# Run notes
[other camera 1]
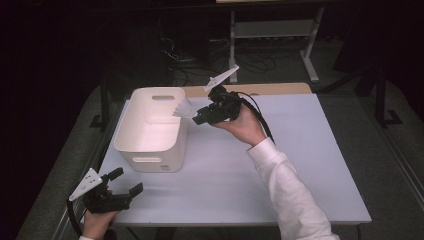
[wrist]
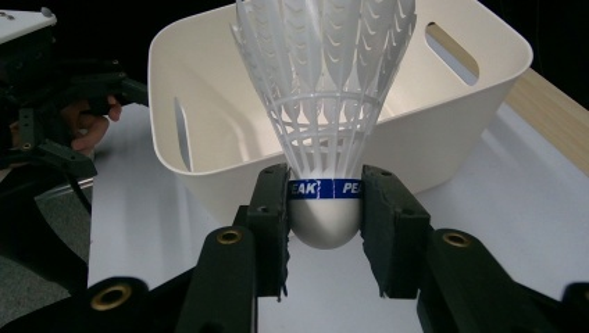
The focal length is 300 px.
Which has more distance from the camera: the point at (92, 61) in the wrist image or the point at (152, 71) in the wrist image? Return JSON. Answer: {"answer": "point at (92, 61) in the wrist image"}
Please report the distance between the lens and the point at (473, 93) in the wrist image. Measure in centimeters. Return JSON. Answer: {"answer_cm": 19.2}
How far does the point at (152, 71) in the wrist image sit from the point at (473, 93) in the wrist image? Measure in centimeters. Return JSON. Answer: {"answer_cm": 23.3}
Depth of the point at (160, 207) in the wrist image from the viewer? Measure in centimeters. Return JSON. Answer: {"answer_cm": 33.6}
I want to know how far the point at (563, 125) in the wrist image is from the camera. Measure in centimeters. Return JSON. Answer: {"answer_cm": 32.7}
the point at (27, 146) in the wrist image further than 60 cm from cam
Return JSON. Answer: {"answer": false}
